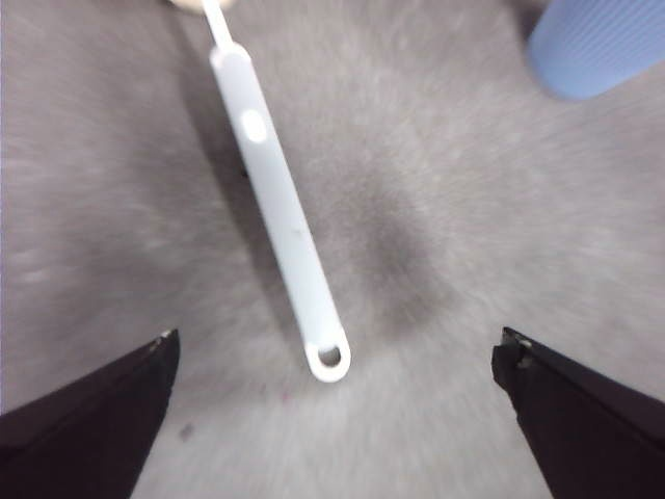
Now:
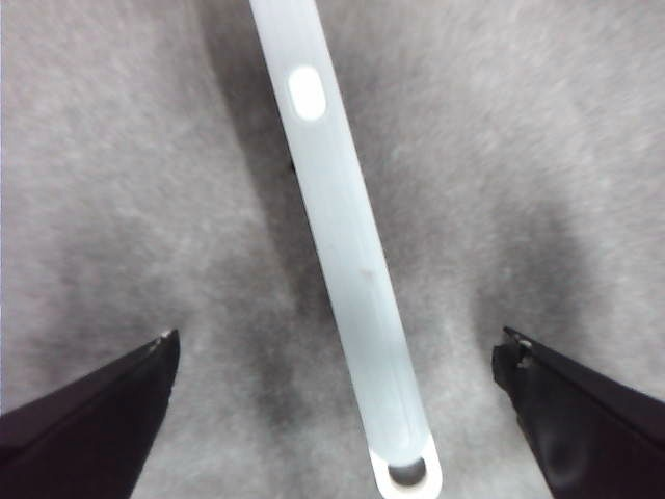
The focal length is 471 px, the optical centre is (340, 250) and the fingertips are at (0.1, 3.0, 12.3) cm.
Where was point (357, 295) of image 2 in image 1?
[291, 245]
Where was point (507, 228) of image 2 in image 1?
[381, 207]
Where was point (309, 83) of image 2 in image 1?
[254, 120]
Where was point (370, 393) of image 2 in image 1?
[303, 304]
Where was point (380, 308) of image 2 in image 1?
[306, 253]
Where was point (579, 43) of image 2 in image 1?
[415, 97]
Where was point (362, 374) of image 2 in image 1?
[296, 293]
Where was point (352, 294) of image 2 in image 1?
[288, 245]
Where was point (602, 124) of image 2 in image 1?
[432, 144]
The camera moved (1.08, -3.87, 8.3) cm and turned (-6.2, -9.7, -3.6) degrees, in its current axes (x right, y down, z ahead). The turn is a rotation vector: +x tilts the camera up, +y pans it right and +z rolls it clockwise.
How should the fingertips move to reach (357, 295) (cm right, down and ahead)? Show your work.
Match in image 1: (291, 245)
Lens distortion: small
Without the rotation = (291, 245) rotated by (6.2, 9.7, 3.6) degrees = (373, 193)
Shift in y = 193 - 295 = -102 px
Pixels from centre = 193 - 250 = -57 px
Depth = (focal length * move down - pixels from centre * move ahead) / shift = (471 * (-3.87) - (-57) * 8.3) / (-102) = (-1822.77 - (-473.1)) / (-102) = -1349.67 / (-102) = 13.2 cm
Right of the camera = (x - centre x) * depth / focal length = (357 - 340) * 13.2 / 471 = 0.5 cm
Down from the camera = (y - centre y) * depth / focal length = (295 - 250) * 13.2 / 471 = 1.3 cm
Offset = (right, down, depth) - fingertips = (0.5, 1.3, 13.2) - (0.1, 3.0, 12.3) = (0.4, -1.7, 0.9) cm
Would the fingertips close on that exact spot? maybe
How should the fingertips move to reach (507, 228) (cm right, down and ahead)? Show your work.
Match in image 1: (381, 207)
Lens distortion: small
Without the rotation = (381, 207) rotated by (6.2, 9.7, 3.6) degrees = (469, 158)
Shift in y = 158 - 228 = -70 px
Pixels from centre = 158 - 250 = -92 px
Depth = (focal length * move down - pixels from centre * move ahead) / shift = (471 * (-3.87) - (-92) * 8.3) / (-70) = (-1822.77 - (-763.6)) / (-70) = -1059.17 / (-70) = 15.1 cm
Right of the camera = (x - centre x) * depth / focal length = (507 - 340) * 15.1 / 471 = 5.4 cm
Down from the camera = (y - centre y) * depth / focal length = (228 - 250) * 15.1 / 471 = -0.7 cm
Offset = (right, down, depth) - fingertips = (5.4, -0.7, 15.1) - (0.1, 3.0, 12.3) = (5.3, -3.7, 2.8) cm
Would the fingertips close on that exact spot? no
